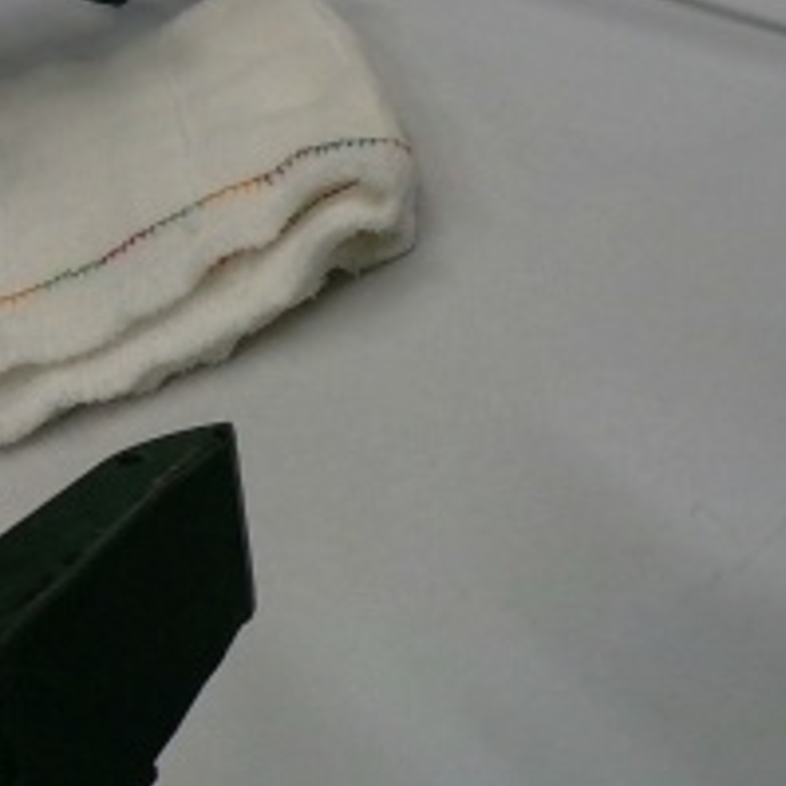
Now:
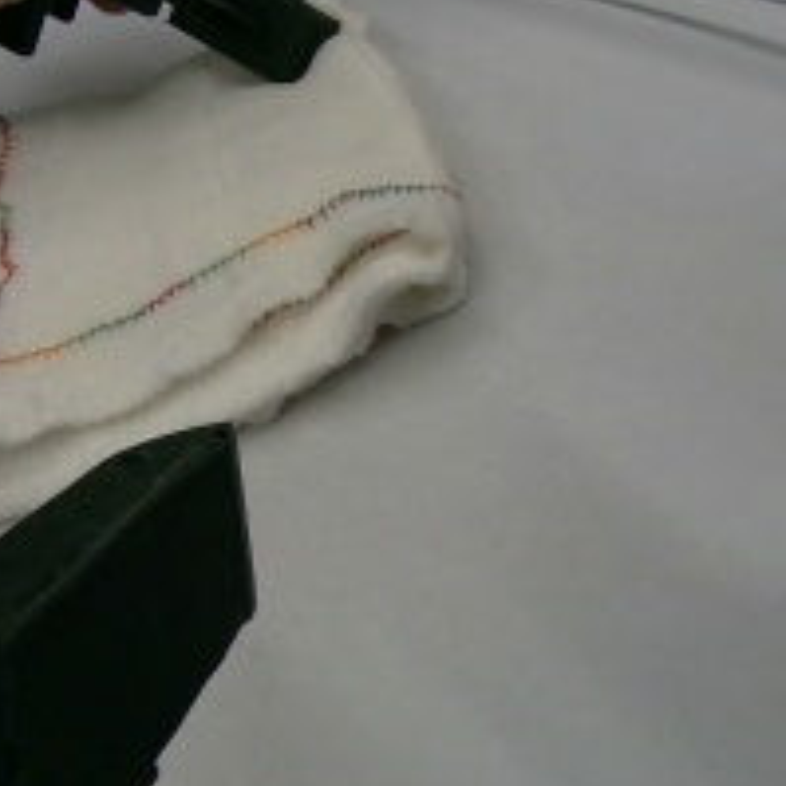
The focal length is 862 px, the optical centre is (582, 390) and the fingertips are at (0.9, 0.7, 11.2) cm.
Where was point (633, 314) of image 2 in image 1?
[572, 256]
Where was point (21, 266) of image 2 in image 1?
out of view
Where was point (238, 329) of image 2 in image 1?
[196, 274]
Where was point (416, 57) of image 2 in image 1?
[371, 20]
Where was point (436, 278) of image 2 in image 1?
[385, 226]
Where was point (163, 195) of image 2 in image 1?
[129, 154]
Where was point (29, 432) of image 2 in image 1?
out of view
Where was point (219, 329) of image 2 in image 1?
[177, 274]
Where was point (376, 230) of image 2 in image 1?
[328, 182]
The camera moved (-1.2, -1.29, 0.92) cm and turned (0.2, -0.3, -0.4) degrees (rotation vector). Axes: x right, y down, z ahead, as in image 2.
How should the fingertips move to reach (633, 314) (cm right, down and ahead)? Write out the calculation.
In image 1: (572, 256)
Lens distortion: small
Without the rotation = (572, 256) rotated by (-0.2, 0.3, 0.4) degrees = (577, 259)
Parallax in x = 577 - 633 = -56 px
Pixels from centre = 577 - 582 = -5 px
Depth = (focal length * move right - pixels from centre * move ahead) / parallax = (862 * (-1.2) - (-5) * 0.92) / (-56) = (-1034.4 - (-4.6)) / (-56) = -1029.8 / (-56) = 18.4 cm
Right of the camera = (x - centre x) * depth / focal length = (633 - 582) * 18.4 / 862 = 1.1 cm
Down from the camera = (y - centre y) * depth / focal length = (314 - 390) * 18.4 / 862 = -1.6 cm
From the fingertips = (right, down, depth) - fingertips = (1.1, -1.6, 18.4) - (0.9, 0.7, 11.2) = (0.2, -2.3, 7.2) cm
If I closed now, would that point be between the fingertips? no
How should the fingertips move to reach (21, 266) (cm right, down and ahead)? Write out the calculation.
In image 1: out of view, so can't triangulate
Depth by eye ~ 20.6 cm
Right of the camera ~ -13.6 cm
Down from the camera ~ -3.0 cm
From the fingertips = (right, down, depth) - fingertips = (-13.6, -3.0, 20.6) - (0.9, 0.7, 11.2) = (-14.5, -3.7, 9.4) cm
If I closed now, would that point be between the fingertips? no
